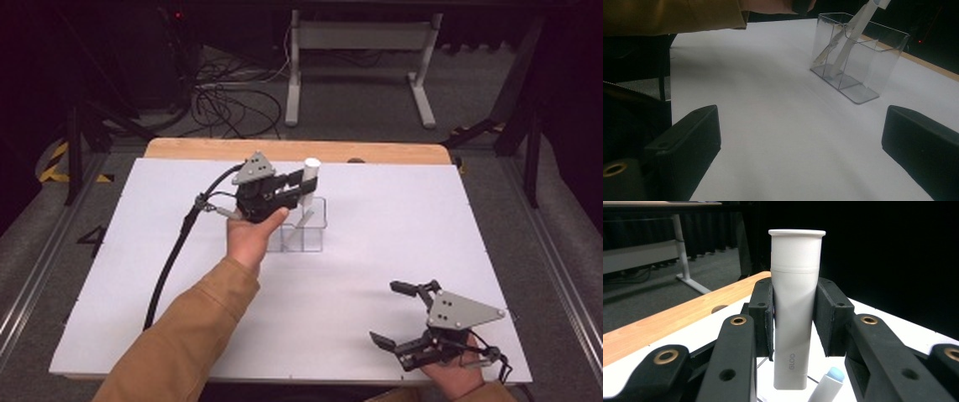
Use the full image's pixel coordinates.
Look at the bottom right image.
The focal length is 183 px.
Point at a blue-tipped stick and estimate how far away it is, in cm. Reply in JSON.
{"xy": [828, 385], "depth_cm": 10.9}
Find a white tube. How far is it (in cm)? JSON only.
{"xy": [792, 314], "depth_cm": 10.2}
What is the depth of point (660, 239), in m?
1.846
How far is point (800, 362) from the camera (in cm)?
11.3
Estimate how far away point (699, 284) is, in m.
1.780
